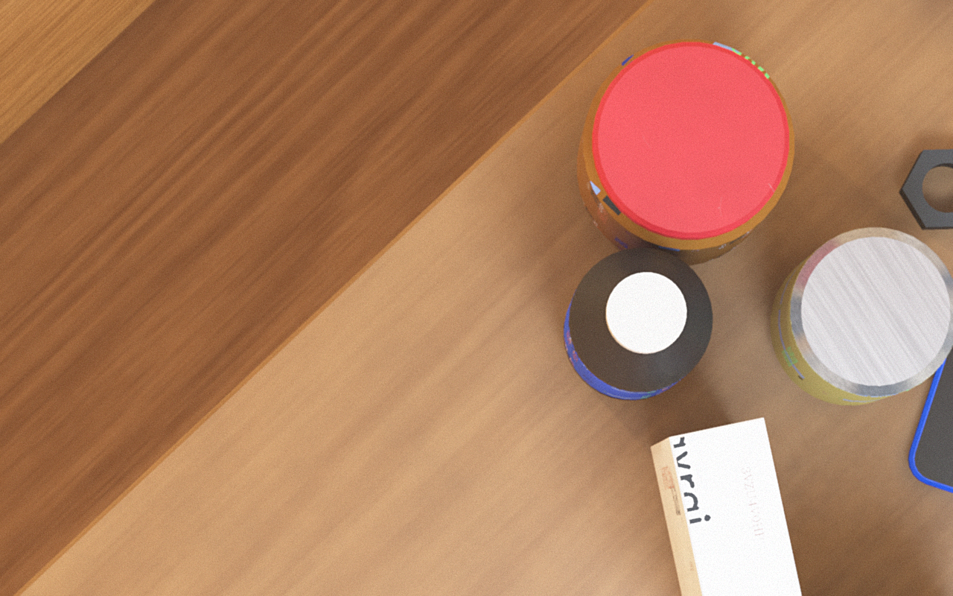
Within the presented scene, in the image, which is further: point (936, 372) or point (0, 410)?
point (0, 410)

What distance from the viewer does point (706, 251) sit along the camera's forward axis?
170.8 centimetres

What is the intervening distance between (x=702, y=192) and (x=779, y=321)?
0.310ft

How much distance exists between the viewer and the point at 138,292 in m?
2.656

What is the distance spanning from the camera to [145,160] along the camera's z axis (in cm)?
266.1

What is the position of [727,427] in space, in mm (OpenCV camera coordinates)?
(94, 49, 1619)

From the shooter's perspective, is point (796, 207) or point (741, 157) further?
point (796, 207)

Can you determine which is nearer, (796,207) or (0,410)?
(796,207)

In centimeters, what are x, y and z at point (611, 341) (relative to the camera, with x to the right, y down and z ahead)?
(5.2, 1.7, 164.8)

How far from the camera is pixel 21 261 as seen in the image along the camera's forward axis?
8.717 ft

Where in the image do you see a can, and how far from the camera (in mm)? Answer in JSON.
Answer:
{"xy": [864, 317], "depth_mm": 1673}

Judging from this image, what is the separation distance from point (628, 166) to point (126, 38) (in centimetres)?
104.2

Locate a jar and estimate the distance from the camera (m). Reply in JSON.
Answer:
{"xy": [685, 150], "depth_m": 1.666}

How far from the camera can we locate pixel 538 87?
266.3 centimetres

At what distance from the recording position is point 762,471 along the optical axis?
1618 mm

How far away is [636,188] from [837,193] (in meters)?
0.160

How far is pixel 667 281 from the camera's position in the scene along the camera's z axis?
5.328 feet

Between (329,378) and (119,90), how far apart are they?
89.8 centimetres

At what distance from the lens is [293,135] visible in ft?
8.732
